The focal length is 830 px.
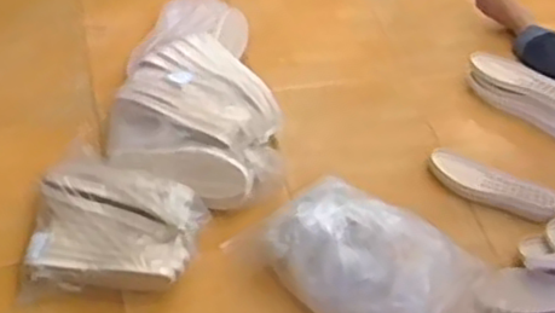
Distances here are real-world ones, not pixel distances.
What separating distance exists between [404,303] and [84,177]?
0.68 metres

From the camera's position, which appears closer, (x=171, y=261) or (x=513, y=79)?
(x=171, y=261)

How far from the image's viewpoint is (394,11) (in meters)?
2.23

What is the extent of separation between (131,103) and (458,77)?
2.776 ft

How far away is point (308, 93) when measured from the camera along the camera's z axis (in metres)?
1.96

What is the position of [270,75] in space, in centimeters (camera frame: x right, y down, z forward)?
(-1.8, -20.8, 211.8)

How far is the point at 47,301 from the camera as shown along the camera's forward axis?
1584mm

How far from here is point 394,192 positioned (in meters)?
1.86

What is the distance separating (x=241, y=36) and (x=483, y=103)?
0.63 metres

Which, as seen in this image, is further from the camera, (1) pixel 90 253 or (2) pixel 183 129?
(2) pixel 183 129

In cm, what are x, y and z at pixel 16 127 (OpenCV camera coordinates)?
(-58.0, -6.5, 184.7)

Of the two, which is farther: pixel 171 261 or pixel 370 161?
pixel 370 161

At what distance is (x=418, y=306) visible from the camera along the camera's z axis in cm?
148.3

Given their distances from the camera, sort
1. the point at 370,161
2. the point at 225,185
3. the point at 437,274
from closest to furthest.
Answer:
the point at 437,274, the point at 225,185, the point at 370,161

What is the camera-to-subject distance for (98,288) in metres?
1.58

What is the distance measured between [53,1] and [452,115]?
1.04 meters

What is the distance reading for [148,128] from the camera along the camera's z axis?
1726 mm

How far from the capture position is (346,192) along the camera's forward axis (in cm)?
162.8

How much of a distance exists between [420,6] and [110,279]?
1.18 meters

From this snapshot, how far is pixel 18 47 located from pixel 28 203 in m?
0.43

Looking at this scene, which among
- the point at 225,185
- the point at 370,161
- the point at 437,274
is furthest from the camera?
the point at 370,161

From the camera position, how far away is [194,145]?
1719 millimetres

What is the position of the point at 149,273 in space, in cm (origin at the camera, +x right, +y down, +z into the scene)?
(-23.6, 21.6, 153.4)
